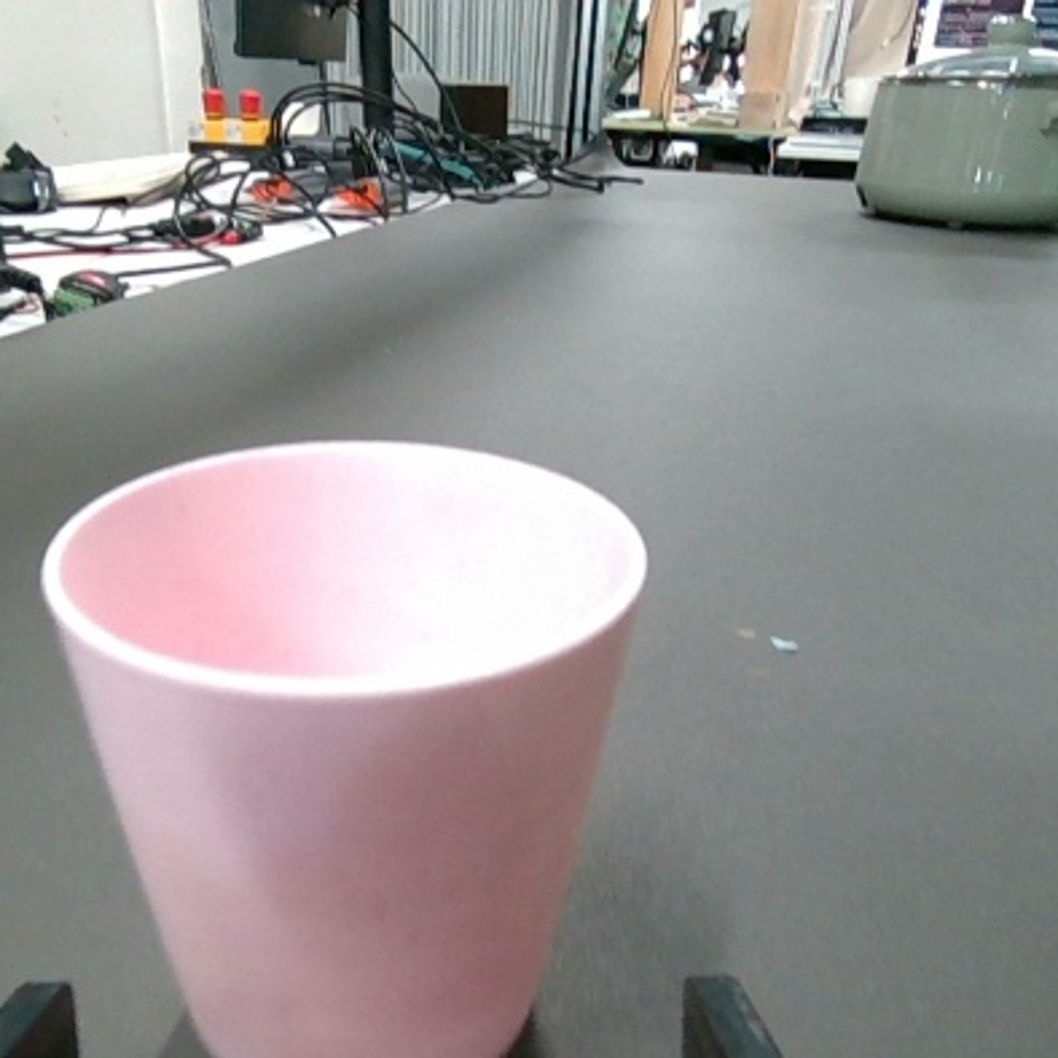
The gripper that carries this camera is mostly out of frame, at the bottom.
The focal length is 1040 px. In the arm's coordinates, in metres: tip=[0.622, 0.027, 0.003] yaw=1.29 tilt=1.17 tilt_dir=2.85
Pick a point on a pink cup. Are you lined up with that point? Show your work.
Pink cup: pixel (345, 651)
Where the gripper would land if it went straight down: (386, 1049)
Gap right in the image: about -0.007 m
Gap up in the image: about 0.035 m
Image right, in the arm's axes = (cos(yaw), sin(yaw)) = (cos(1.29), sin(1.29)) = (0.277, 0.961)
Image up, in the arm's axes = (-sin(yaw), cos(yaw)) = (-0.961, 0.277)
Move = gap right * image right + gap up * image up = -0.007 * (0.277, 0.961) + 0.035 * (-0.961, 0.277) = (-0.036, 0.003) m
New position = tip + move = (0.622, 0.027) + (-0.036, 0.003) = (0.586, 0.030) m
Length of the move = sqrt((-0.036)^2 + 0.003^2) = 0.036 m
Lined up (within 0.02 m)? 0.036 >= 0.02, so no
